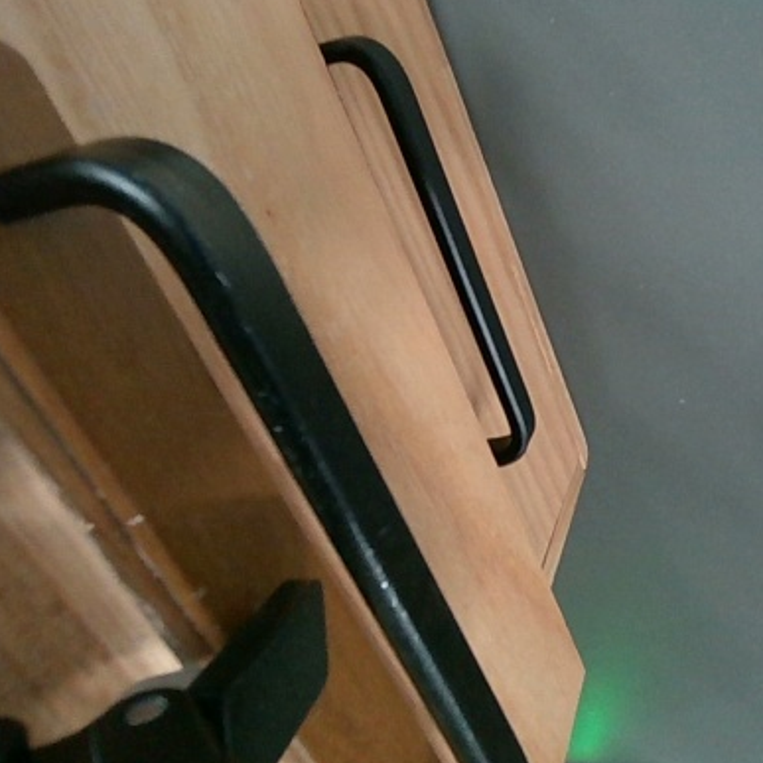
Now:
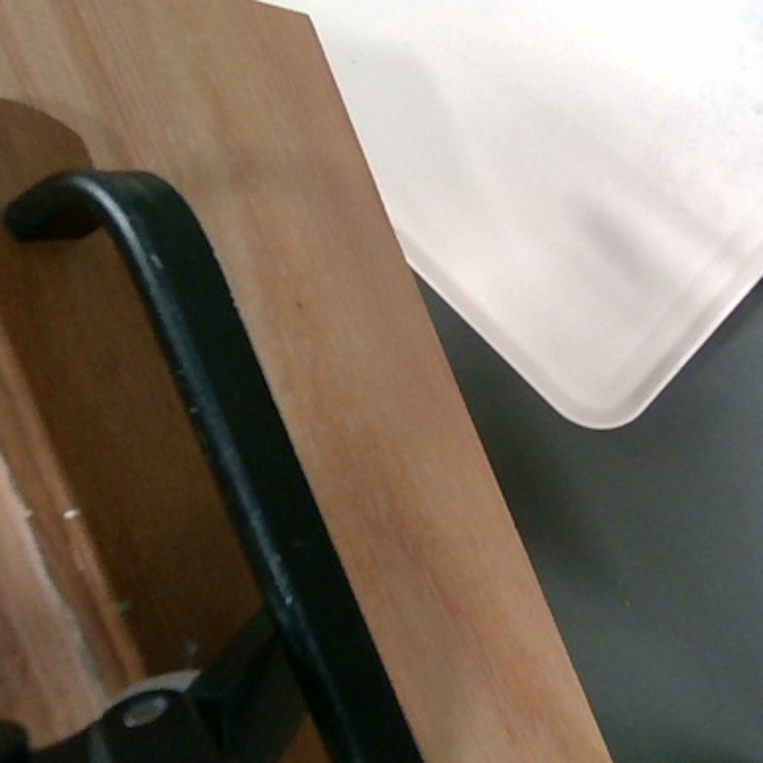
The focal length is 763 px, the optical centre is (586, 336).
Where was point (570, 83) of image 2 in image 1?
out of view
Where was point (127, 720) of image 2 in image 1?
on the gripper
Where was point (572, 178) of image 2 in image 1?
out of view
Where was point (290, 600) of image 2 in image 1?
on the gripper
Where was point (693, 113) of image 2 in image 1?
out of view
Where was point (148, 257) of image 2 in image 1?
moved
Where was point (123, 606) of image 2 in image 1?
moved
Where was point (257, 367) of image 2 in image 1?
moved
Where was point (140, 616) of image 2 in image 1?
moved
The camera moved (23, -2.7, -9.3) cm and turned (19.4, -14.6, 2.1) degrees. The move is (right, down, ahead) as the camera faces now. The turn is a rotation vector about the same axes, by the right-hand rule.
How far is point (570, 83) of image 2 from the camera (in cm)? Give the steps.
Same point in image 1: out of view, so can't triangulate
Depth by eye ≈ 36.9 cm
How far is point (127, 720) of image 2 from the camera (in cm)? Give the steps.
Same point in image 1: it moves with the camera, so can't triangulate
Depth by eye ≈ 9.6 cm
